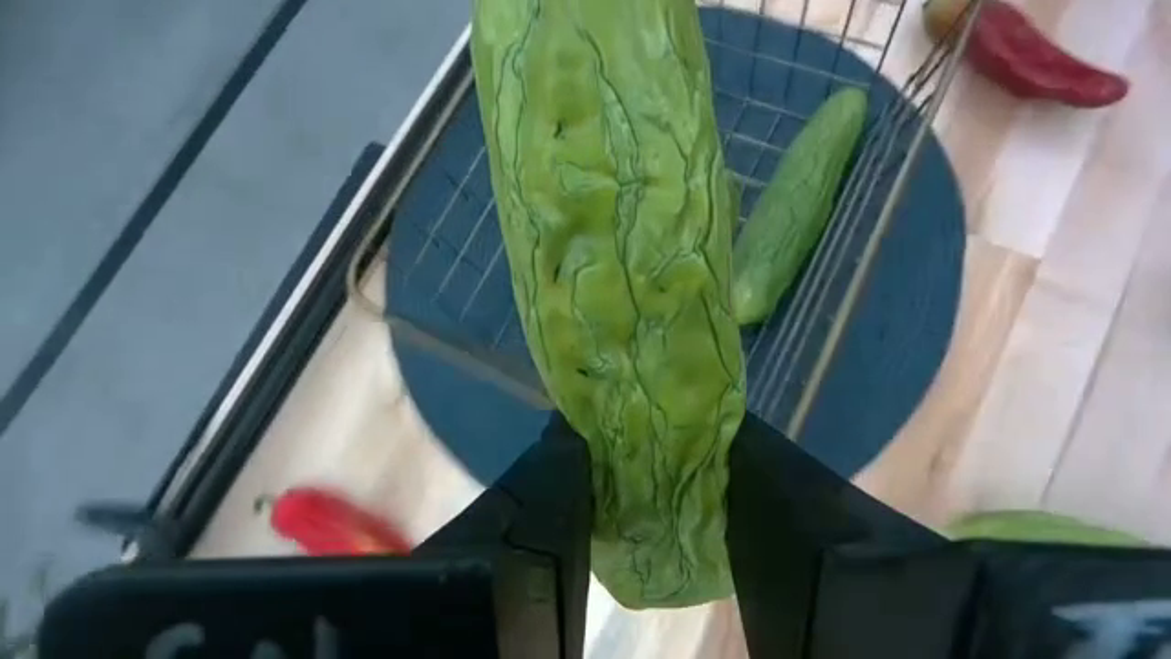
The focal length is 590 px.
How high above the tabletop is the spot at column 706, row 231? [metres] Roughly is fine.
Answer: approximately 0.29 metres
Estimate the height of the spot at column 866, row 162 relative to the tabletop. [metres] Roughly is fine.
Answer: approximately 0.00 metres
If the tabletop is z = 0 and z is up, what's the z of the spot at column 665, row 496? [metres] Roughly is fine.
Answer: approximately 0.27 metres
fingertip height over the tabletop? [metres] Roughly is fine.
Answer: approximately 0.26 metres
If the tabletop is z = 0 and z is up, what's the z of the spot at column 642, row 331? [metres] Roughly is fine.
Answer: approximately 0.29 metres
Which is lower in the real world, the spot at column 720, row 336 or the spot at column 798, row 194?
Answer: the spot at column 798, row 194
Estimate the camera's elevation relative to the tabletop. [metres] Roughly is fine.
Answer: approximately 0.37 metres
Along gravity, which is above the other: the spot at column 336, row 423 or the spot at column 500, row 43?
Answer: the spot at column 500, row 43
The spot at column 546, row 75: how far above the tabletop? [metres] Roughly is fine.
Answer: approximately 0.30 metres
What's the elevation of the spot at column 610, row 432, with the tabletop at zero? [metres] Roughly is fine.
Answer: approximately 0.28 metres
